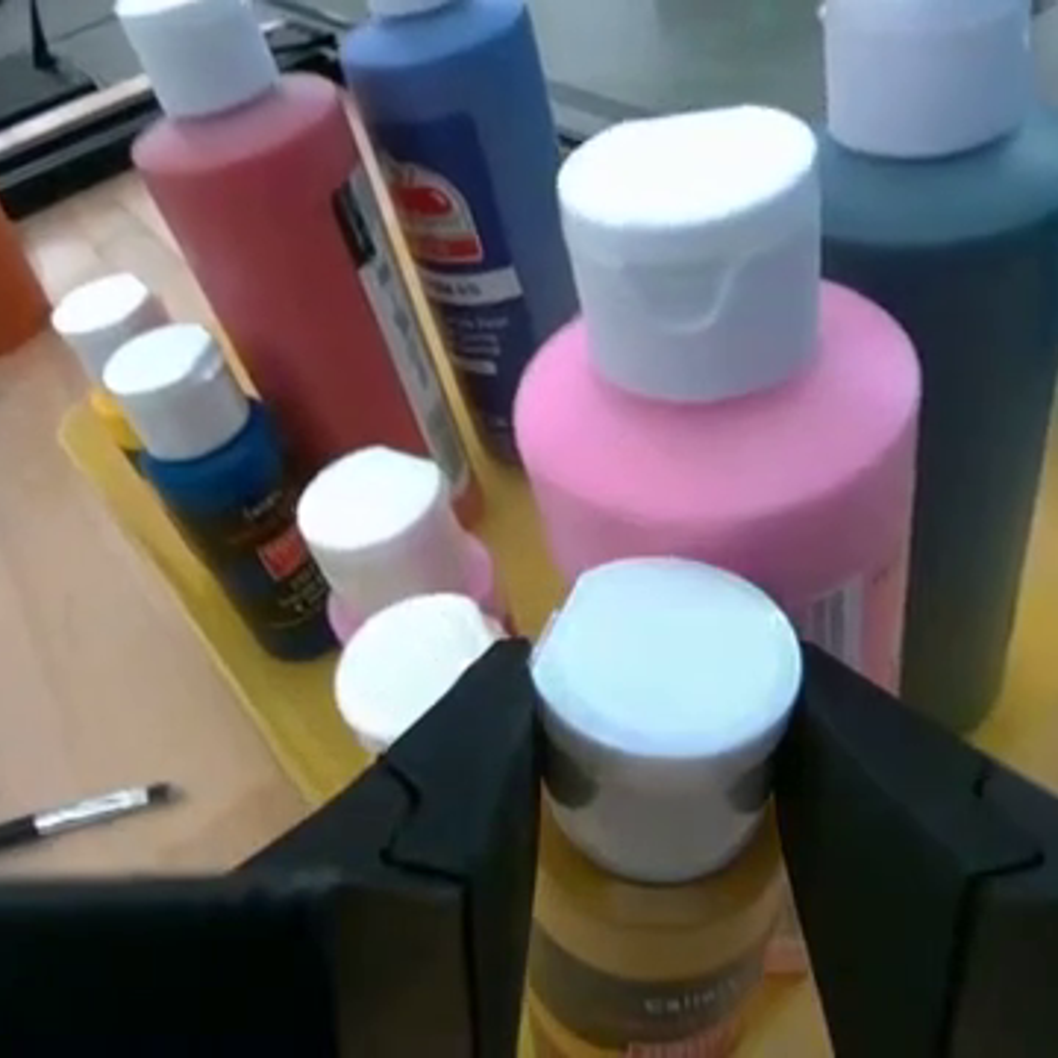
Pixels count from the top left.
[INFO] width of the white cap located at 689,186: 25 mm
